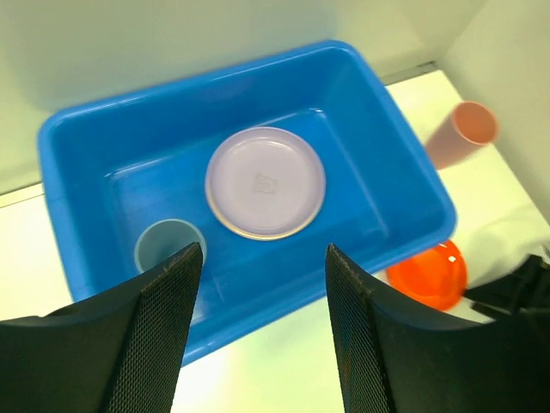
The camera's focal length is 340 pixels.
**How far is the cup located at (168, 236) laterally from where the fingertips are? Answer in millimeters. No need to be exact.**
Left by 146mm.

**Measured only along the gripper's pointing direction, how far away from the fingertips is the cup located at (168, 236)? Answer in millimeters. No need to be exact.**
192mm.

